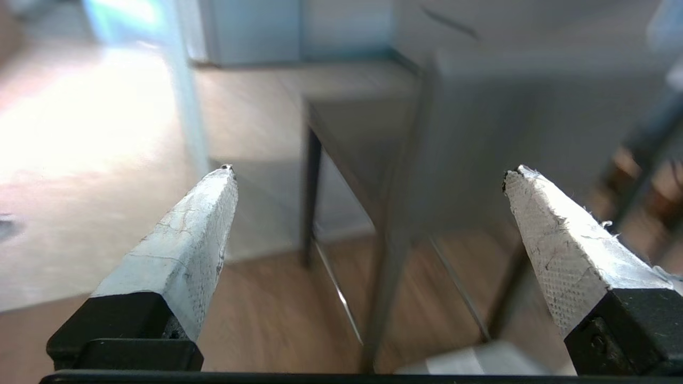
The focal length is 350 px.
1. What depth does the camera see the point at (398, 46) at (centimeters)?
271.1 cm
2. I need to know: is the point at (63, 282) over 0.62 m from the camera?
yes
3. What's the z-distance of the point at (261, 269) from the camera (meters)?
1.118 m
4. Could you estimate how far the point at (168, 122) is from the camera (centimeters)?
179.7 cm
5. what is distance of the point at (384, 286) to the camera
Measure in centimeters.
54.9 cm
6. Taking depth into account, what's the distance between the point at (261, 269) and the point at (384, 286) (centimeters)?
66.6 cm
